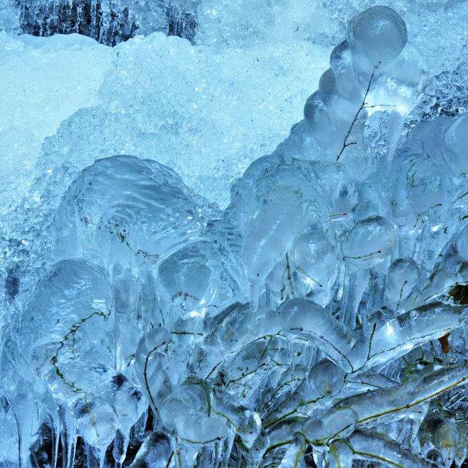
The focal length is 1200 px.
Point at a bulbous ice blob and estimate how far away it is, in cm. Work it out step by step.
Pixel: (125, 212)
Opposite edges: (55, 221), (197, 204)
Size in the image = √((197 - 55)² + (221 - 204)²) = 143 px
True size ≈ 11.0 cm
Depth = focal length × true size / size in the image = 1200 × 11.0 / 143 = 92.3 cm
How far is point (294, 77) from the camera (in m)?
1.259
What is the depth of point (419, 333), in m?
0.931
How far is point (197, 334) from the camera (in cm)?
93.9
